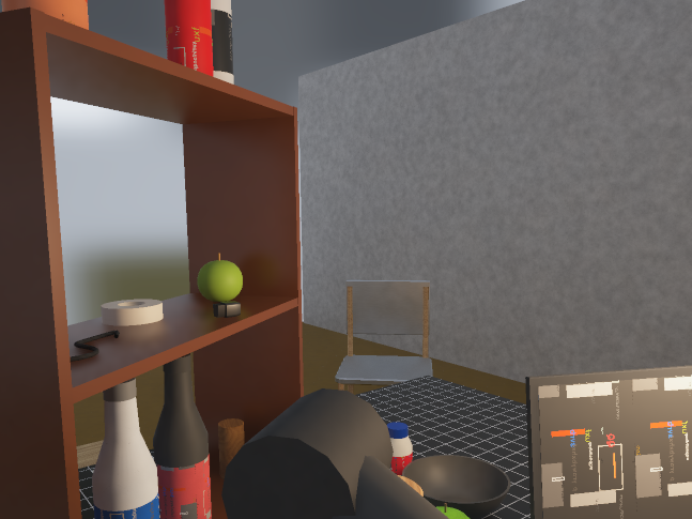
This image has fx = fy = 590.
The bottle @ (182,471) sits 24.3 inches from the camera.
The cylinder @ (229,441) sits 32.4 inches from the camera.
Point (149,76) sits 21.3 inches from the camera.
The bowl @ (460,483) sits 32.4 inches from the camera.
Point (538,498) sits 23.1 inches from the camera.
